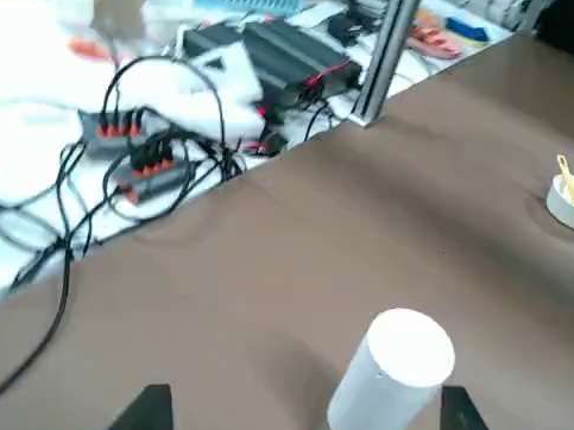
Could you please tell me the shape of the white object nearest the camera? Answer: Roughly a cylinder
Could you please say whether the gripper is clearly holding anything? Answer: The gripper's tips are on either side of the view with a white cylinder near the right one, but it doesn't clearly hold anything.
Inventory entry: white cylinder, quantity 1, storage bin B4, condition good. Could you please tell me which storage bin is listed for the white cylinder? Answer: The white cylinder is listed in storage bin B4.
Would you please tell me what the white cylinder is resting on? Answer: The white cylinder is on the brown surface.
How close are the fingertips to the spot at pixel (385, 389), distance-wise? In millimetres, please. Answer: 154
